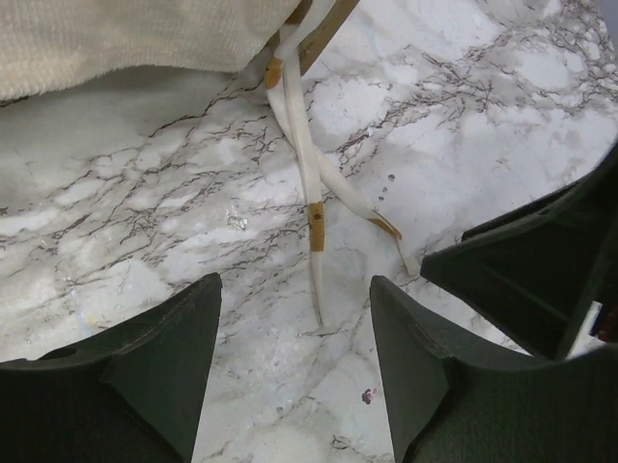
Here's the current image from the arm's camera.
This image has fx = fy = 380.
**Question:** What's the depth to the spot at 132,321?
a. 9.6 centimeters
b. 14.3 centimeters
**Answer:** a

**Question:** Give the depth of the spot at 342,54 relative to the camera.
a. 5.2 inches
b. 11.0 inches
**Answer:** b

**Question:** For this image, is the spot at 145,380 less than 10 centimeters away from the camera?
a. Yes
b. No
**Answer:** a

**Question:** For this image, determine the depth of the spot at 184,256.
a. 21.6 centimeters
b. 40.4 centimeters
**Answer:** a

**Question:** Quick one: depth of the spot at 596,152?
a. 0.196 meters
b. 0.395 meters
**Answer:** b

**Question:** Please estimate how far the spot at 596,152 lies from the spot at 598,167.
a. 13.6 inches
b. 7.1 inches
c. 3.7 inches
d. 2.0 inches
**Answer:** a

